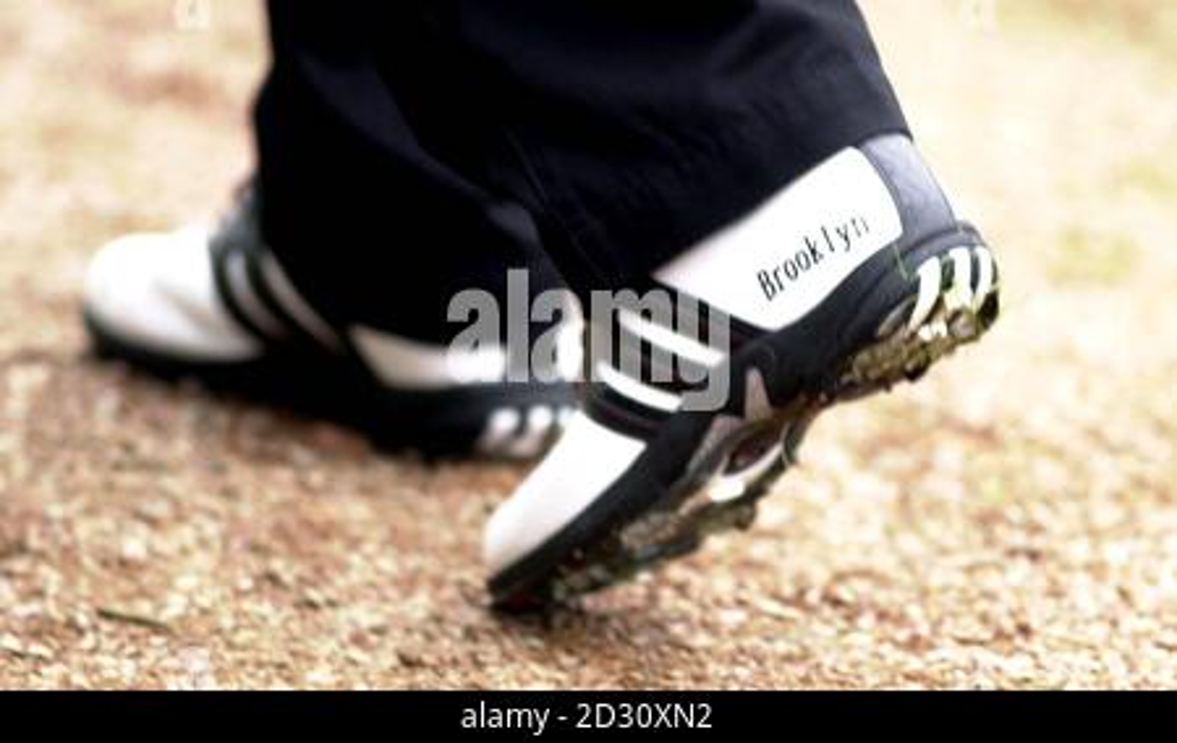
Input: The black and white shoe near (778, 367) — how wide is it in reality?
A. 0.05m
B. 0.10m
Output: B
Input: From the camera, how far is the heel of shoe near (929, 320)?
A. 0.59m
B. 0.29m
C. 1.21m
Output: C
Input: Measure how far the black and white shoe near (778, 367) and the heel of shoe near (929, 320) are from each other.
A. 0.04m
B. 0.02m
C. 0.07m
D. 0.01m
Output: C
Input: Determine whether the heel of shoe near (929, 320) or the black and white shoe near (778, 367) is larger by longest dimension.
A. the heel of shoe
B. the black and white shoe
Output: B
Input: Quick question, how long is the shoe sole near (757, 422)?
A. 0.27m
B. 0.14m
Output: A
